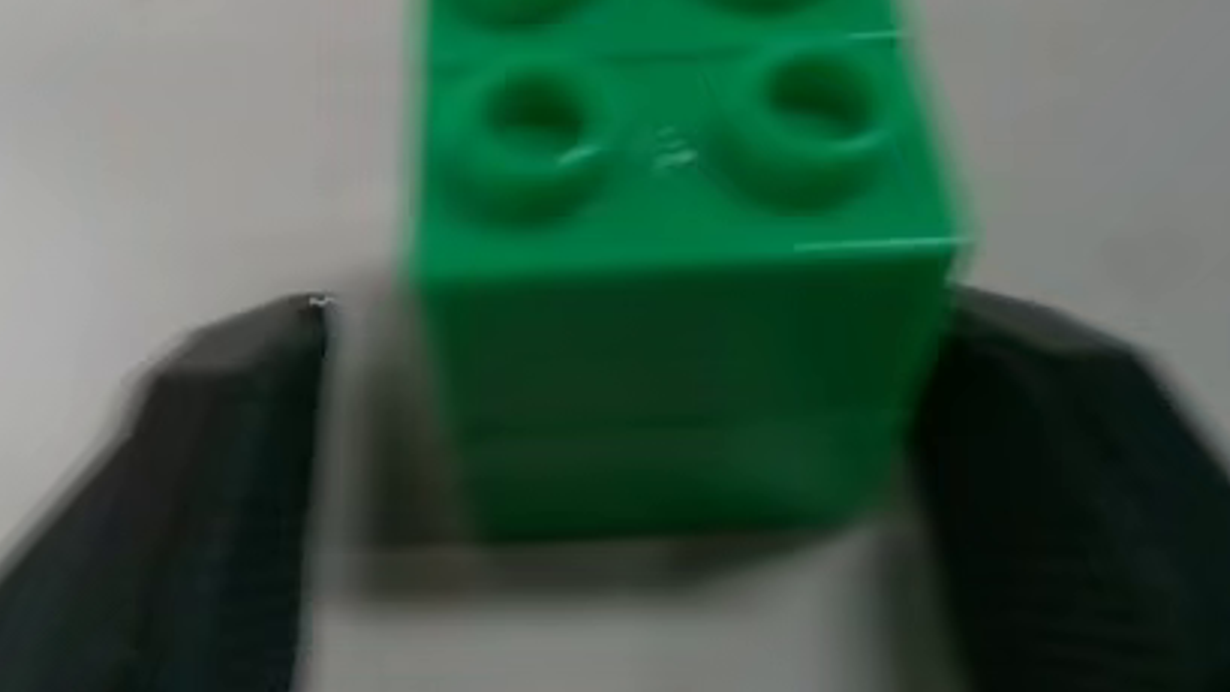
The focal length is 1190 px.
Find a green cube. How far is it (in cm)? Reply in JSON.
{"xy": [690, 221], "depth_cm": 7.2}
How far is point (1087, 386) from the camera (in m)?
0.081
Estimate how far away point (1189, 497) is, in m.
0.072
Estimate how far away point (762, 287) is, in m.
0.072
